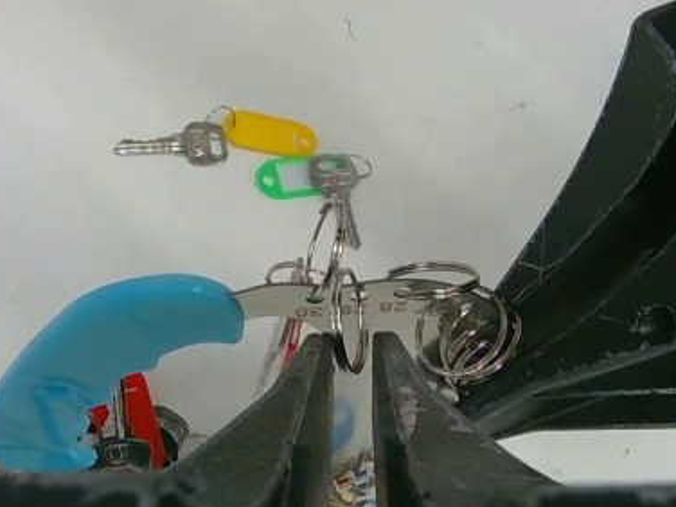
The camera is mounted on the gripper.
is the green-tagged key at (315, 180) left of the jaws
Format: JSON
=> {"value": true}
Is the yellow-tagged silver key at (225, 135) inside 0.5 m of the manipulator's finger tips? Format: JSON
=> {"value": true}
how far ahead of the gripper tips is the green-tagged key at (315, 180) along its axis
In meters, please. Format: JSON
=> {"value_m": 0.172}
